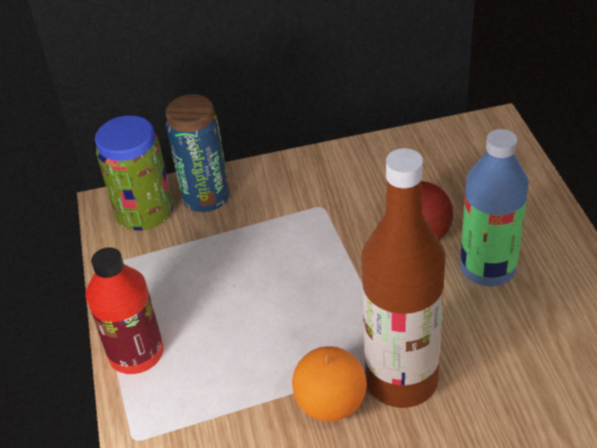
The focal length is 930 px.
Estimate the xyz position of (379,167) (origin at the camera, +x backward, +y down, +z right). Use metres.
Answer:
(-1.212, -0.073, 0.105)

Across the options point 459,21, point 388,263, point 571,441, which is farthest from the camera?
point 459,21

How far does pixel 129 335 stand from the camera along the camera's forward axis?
95.8 centimetres

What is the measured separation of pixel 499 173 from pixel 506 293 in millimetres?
163

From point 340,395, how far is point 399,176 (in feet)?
0.826

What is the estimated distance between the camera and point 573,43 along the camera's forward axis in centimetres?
267.5

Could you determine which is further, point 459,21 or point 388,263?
point 459,21

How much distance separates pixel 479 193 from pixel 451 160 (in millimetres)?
249

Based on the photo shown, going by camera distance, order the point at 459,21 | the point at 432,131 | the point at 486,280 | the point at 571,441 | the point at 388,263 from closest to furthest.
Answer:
1. the point at 388,263
2. the point at 571,441
3. the point at 486,280
4. the point at 432,131
5. the point at 459,21

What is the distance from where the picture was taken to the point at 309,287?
1.074 m

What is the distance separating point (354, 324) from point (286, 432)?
6.05 inches

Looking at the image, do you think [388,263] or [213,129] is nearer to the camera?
[388,263]

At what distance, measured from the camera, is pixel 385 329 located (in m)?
0.866

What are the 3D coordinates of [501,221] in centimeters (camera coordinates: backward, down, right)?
(-98.2, -0.2, 21.4)

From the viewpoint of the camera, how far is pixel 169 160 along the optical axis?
1.453 meters

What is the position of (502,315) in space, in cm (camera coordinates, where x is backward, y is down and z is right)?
(-102.4, 10.1, 22.4)

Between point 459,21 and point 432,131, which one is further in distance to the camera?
point 459,21

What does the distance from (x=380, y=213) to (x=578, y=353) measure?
299mm

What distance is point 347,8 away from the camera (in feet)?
4.393

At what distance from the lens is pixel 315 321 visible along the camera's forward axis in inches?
40.84

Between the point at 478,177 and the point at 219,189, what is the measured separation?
0.340 metres

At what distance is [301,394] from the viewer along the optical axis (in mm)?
911

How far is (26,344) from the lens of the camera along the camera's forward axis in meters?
2.030
